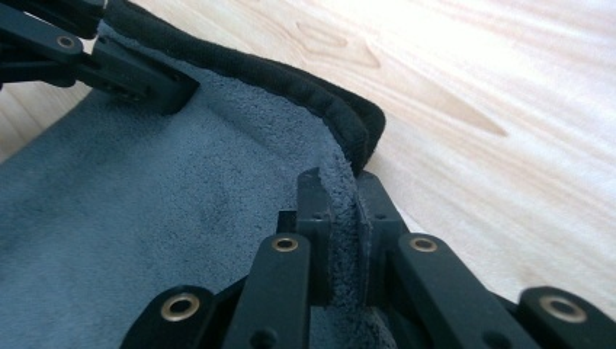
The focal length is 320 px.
Question: Which one is farther, camera-wise: the spot at pixel (51, 282) or the spot at pixel (419, 288)?
Answer: spot at pixel (51, 282)

Question: What depth does the camera see the spot at pixel (535, 208) at? Measure in metres. Roughly is fine. Just the number.
Answer: 0.13

Question: Let me know the depth of the spot at pixel (334, 26). Measure in metres. Roughly is fine. Just the number.
Answer: 0.19

Question: The spot at pixel (298, 246) nearer to the lens than the spot at pixel (461, 106)? (yes/no)
Answer: Yes.

Question: Find the depth of the spot at pixel (191, 151). Measure in metres. Roughly is fine. Just the number.
Answer: 0.14

Question: How far is the spot at pixel (419, 288) located from the spot at pixel (51, 282)? Measure in metres. Roughly is fine. Just the number.
Answer: 0.13

